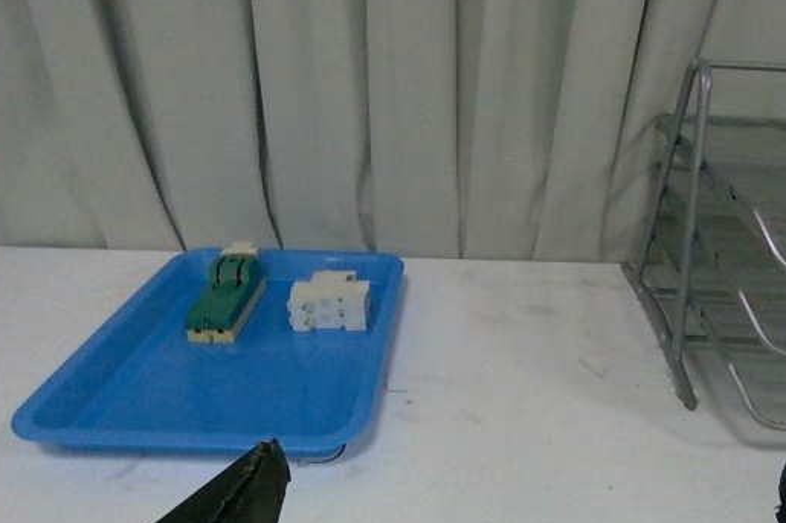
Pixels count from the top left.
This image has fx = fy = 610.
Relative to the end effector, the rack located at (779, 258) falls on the right.
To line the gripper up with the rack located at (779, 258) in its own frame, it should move 18.8 centimeters to the right and 8.8 centimeters down.
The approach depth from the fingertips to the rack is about 27.4 centimeters.
